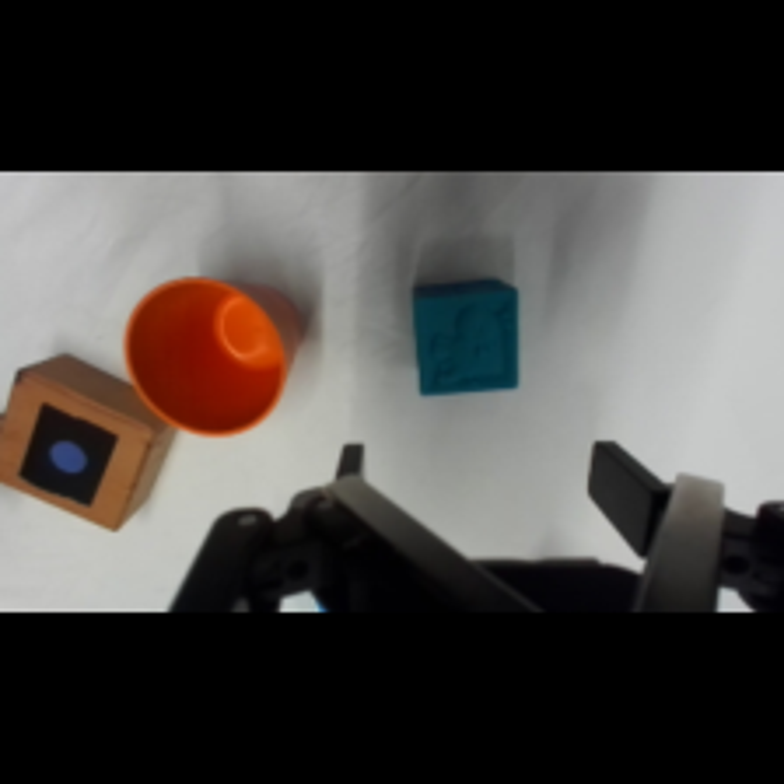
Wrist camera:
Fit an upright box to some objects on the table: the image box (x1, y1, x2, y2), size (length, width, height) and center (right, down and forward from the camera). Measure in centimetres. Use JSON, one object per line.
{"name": "orange cup", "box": [126, 276, 301, 438], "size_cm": [7.9, 7.7, 8.2], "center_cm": [-9.0, -2.5, 24.4]}

